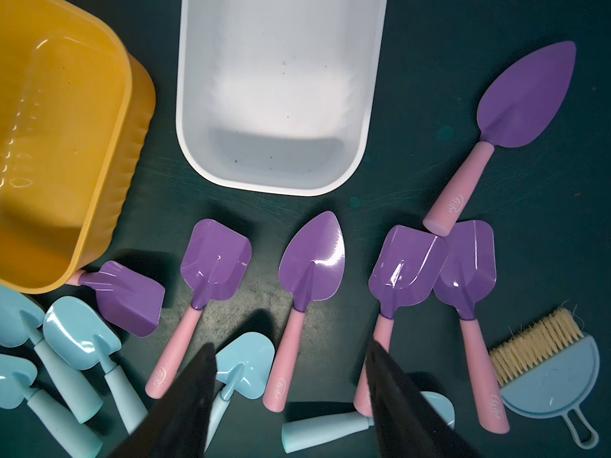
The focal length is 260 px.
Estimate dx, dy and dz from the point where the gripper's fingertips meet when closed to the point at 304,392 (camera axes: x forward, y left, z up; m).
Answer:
(0.232, -0.004, -0.142)

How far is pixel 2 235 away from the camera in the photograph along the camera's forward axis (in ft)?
0.83

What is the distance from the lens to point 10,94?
235 mm

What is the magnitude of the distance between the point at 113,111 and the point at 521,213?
1.520ft

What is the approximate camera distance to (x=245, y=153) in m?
0.28

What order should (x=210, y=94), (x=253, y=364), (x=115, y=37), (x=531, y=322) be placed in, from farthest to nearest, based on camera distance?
(x=531, y=322)
(x=253, y=364)
(x=210, y=94)
(x=115, y=37)

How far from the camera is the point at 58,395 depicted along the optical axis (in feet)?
1.03

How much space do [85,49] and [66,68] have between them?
0.095ft

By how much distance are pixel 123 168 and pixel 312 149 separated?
0.20 meters

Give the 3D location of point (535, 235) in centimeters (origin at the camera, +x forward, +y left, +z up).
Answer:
(31.1, -25.8, -0.6)

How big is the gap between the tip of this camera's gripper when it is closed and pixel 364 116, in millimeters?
191

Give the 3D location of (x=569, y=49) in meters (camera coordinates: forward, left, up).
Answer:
(0.266, -0.258, 0.165)

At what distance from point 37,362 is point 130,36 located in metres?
0.38

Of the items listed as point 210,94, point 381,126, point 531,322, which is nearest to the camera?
point 210,94

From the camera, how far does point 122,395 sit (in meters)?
0.30

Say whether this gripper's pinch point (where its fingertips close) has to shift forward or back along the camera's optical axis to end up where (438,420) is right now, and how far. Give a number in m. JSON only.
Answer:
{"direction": "back", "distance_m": 0.029}

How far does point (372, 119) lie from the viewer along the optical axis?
28.1 centimetres

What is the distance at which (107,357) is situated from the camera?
30.2 cm

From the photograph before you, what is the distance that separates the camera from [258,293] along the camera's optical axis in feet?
1.00

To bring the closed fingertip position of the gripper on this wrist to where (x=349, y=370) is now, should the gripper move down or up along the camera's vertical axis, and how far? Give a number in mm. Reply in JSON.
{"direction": "down", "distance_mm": 114}

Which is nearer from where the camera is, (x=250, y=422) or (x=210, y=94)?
(x=210, y=94)

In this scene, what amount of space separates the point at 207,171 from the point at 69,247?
19.8 centimetres

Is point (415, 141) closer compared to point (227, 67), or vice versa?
point (227, 67)

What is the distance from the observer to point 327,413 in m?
0.34

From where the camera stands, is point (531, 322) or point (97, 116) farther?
point (531, 322)

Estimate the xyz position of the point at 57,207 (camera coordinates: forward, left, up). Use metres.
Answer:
(0.272, 0.285, 0.023)

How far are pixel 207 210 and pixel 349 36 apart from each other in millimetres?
229
